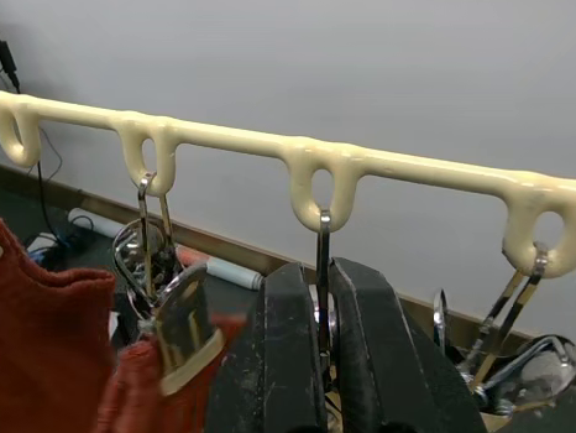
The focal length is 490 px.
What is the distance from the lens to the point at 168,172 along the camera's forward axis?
0.140 meters

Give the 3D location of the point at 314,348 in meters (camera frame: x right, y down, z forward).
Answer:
(0.004, 0.019, 0.070)

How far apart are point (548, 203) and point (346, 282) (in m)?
0.044

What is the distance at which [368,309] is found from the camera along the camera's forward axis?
7.8cm

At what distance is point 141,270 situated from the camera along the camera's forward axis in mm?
135

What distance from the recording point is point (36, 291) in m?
0.199

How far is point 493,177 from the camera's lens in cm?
11.0

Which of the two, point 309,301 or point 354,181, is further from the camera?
point 354,181

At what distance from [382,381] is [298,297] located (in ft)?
0.073

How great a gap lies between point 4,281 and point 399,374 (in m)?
0.176

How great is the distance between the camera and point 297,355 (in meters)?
0.068

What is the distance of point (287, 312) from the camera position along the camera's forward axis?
78mm

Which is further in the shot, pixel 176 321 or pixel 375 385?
pixel 176 321

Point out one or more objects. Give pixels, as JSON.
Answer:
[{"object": "empty clip", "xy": [320, 303]}]

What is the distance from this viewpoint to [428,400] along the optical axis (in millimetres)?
62

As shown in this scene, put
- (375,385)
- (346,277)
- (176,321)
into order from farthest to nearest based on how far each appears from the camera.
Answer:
1. (176,321)
2. (346,277)
3. (375,385)

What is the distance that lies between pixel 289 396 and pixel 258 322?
0.018 m

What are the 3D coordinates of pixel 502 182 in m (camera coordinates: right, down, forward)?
(0.044, -0.007, 0.100)
